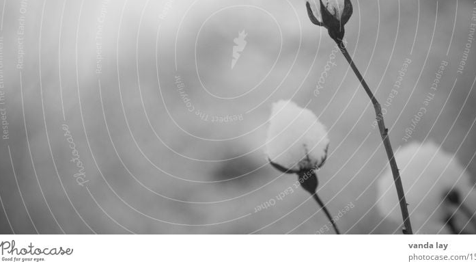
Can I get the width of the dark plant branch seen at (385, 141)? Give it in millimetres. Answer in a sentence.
The real-world width of the dark plant branch seen at (385, 141) is close to 4mm.
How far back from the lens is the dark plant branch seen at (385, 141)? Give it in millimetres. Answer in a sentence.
Along the camera's viewing axis, the dark plant branch seen at (385, 141) is 280mm out.
